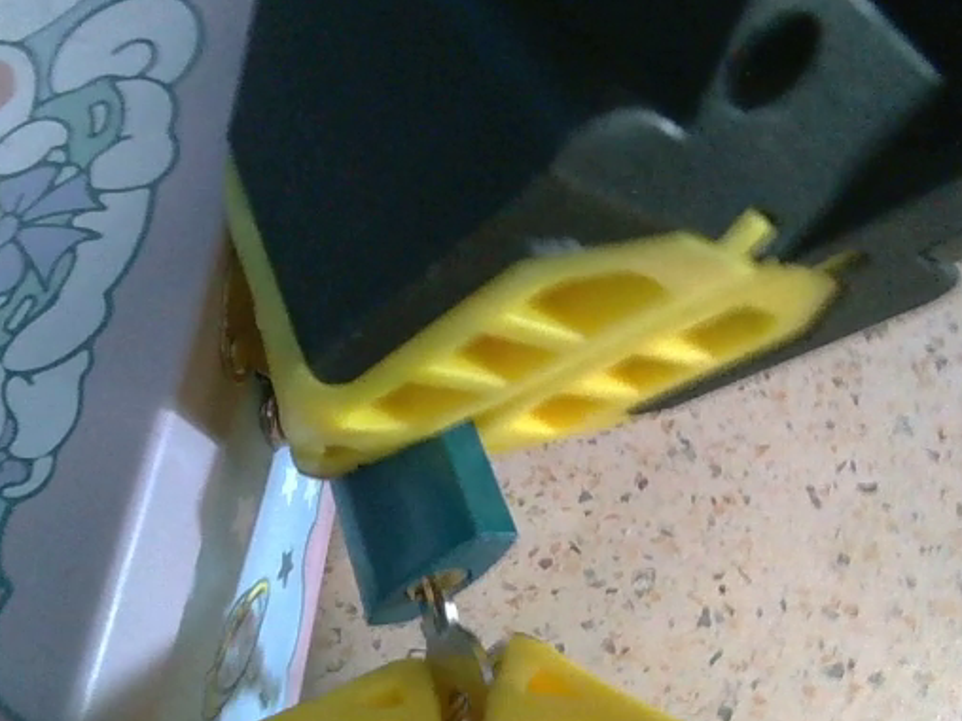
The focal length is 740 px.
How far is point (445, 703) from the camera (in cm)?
8.2
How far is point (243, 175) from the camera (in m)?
0.078
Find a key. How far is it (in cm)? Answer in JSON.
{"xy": [445, 627], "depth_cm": 8.7}
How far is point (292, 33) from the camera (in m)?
0.069
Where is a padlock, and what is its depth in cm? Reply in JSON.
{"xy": [421, 523], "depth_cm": 8.5}
